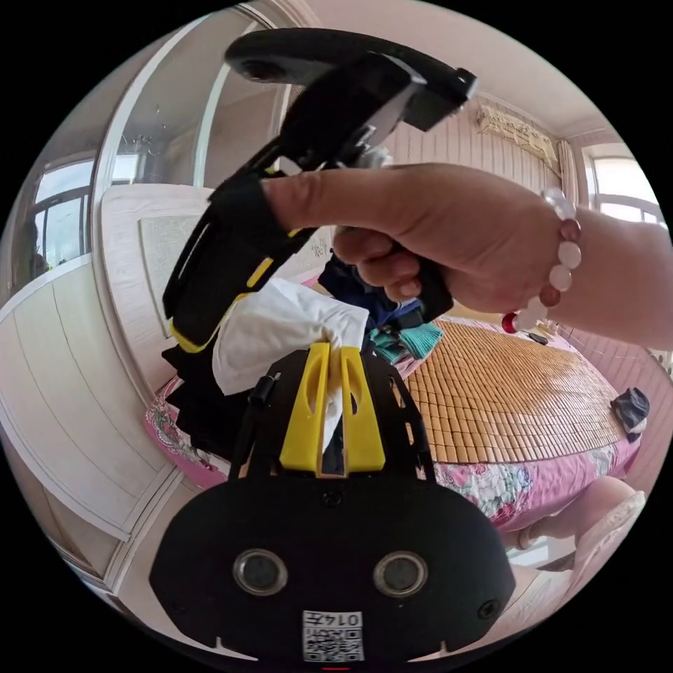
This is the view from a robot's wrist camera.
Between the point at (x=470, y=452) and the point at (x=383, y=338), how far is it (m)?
0.406 m or so.
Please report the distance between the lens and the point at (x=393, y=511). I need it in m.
0.041 m from the camera.
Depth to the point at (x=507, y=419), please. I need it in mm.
It's roughly 476 mm from the lens.
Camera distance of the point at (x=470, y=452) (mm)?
Depth: 398 mm.
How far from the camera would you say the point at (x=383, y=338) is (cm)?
58.6 cm from the camera.
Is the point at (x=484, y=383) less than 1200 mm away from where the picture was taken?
Yes
